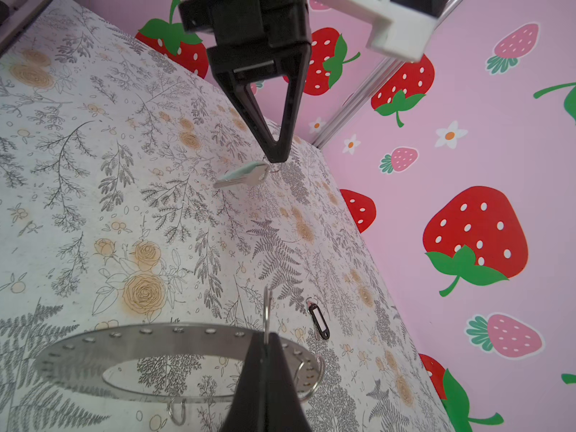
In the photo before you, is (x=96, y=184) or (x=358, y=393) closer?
(x=96, y=184)

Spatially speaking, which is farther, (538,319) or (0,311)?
(538,319)

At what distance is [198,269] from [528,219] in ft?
1.912

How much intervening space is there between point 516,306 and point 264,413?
0.585 meters

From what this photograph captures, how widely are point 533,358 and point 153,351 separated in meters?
0.584

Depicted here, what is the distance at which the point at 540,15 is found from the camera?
1.751ft

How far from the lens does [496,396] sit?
46.2cm

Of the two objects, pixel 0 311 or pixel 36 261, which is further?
pixel 36 261

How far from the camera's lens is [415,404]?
42.1 centimetres

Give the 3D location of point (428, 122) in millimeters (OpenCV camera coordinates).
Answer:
(353, -224, 647)

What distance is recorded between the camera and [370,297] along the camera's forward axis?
0.515 m

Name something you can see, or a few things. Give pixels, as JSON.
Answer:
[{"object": "metal key", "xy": [242, 175]}]

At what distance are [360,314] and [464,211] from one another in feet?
1.037

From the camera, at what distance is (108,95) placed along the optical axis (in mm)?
331

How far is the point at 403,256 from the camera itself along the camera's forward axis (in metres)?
0.619

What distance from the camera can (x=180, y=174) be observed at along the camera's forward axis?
0.345 meters

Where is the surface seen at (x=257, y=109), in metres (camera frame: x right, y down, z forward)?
(-0.025, -0.079, 0.187)

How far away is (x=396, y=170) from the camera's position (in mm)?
680
